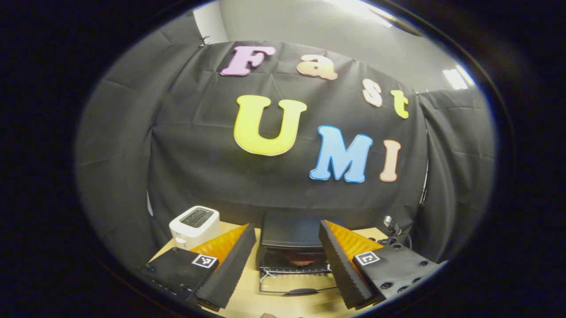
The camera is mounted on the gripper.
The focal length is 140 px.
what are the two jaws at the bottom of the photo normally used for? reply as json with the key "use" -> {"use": "gripping and picking things up"}
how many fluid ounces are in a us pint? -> 16 fluid ounces
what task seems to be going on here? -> probably opening or closing a small oven
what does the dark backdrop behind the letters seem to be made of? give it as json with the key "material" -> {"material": "fabric"}
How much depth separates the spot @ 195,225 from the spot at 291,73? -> 0.317 m.
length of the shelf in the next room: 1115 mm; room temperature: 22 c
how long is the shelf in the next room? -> the shelf in the next room is 1115 mm long.
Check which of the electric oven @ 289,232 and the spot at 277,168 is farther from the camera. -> The spot at 277,168.
